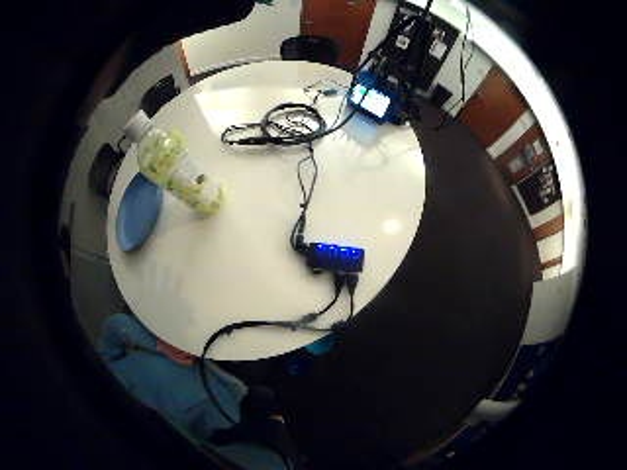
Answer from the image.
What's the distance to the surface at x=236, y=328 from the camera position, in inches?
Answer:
Looks like 7.3 inches.
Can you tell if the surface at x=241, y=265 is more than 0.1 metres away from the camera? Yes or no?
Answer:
yes
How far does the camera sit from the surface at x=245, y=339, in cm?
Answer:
It's roughly 18.4 centimetres from the lens.
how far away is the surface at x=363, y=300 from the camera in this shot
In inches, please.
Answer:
The camera is 8.8 inches from the surface at x=363, y=300.
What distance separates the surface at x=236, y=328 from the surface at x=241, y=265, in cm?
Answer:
About 10.5 centimetres.
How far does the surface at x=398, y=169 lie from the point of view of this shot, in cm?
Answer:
The surface at x=398, y=169 sits about 32.3 centimetres away.
